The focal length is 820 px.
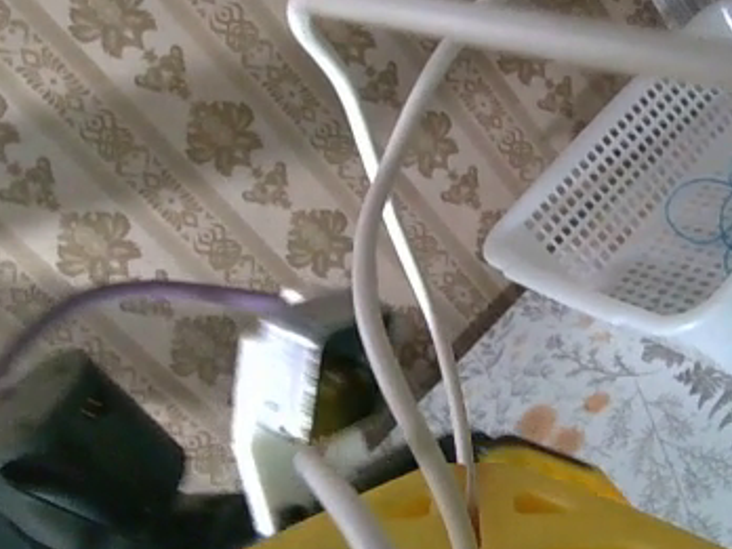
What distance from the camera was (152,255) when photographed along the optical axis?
0.741 meters

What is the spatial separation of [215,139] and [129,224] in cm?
10.2

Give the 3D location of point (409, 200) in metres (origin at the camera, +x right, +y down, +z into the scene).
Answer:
(0.043, -0.073, 0.807)

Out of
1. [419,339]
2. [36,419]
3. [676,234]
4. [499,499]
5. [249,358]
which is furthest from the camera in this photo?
[419,339]

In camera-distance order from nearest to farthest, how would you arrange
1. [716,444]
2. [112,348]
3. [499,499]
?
[499,499], [716,444], [112,348]

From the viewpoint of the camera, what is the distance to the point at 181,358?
0.772 meters

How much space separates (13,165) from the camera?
68.8 centimetres

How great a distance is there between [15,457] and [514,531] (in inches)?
9.53

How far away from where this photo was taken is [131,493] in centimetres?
29.5

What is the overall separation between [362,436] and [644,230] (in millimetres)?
503

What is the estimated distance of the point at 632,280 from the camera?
0.680 meters

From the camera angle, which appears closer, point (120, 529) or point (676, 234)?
point (120, 529)

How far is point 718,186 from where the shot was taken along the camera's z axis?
684 millimetres

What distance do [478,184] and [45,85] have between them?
1.327 feet

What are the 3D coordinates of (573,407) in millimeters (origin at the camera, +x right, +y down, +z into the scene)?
(161, 102, 633)

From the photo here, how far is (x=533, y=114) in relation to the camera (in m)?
0.827

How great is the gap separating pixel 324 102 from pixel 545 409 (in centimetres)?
33.7

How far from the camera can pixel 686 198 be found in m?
0.702

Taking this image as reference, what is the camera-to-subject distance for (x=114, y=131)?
70.5 centimetres

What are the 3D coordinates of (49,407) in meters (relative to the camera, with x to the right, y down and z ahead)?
(-0.105, 0.043, 0.293)

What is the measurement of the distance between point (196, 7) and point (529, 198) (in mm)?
326

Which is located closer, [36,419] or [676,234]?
[36,419]

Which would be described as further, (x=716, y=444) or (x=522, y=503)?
(x=716, y=444)
